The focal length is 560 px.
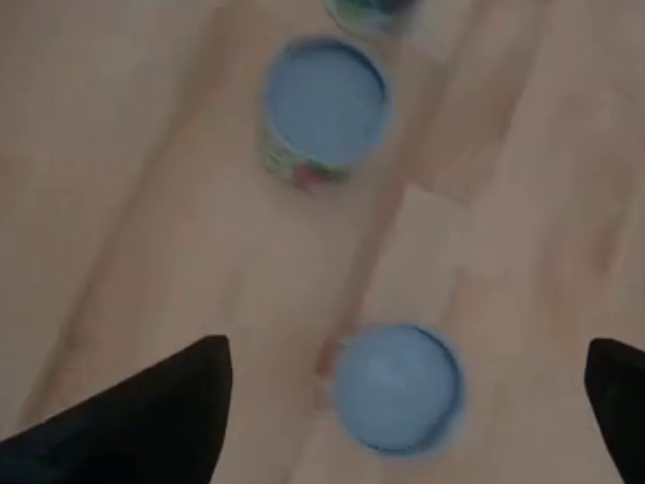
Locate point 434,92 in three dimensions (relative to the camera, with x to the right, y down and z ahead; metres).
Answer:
(0.070, -0.092, 0.347)

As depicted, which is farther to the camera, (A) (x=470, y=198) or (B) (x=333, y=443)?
(A) (x=470, y=198)

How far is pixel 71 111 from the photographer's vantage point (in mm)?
316

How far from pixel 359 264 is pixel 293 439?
104 millimetres

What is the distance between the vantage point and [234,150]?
32.5 cm

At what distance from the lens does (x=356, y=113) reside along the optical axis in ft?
0.923

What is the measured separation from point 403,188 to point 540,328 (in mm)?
120

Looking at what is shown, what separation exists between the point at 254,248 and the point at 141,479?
0.247 m

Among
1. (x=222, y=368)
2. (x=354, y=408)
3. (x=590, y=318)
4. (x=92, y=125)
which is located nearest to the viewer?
(x=222, y=368)

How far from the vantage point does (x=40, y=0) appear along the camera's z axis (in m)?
0.323

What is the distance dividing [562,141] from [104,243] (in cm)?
28.2

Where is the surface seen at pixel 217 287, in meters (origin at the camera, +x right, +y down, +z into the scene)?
(-0.057, 0.025, 0.311)

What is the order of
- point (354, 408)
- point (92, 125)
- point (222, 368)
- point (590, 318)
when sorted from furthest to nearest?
point (590, 318) → point (92, 125) → point (354, 408) → point (222, 368)

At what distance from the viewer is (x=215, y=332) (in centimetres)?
30.7

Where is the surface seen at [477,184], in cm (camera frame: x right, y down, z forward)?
(9.6, -3.5, 34.1)

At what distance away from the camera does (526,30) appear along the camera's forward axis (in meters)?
0.364

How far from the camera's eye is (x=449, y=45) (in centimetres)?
35.4

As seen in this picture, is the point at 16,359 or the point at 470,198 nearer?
the point at 16,359

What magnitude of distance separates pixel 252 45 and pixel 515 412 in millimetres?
266

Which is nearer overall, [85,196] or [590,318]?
[85,196]

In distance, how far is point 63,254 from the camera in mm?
304

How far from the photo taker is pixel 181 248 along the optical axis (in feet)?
1.024

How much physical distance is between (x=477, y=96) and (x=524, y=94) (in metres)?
0.033
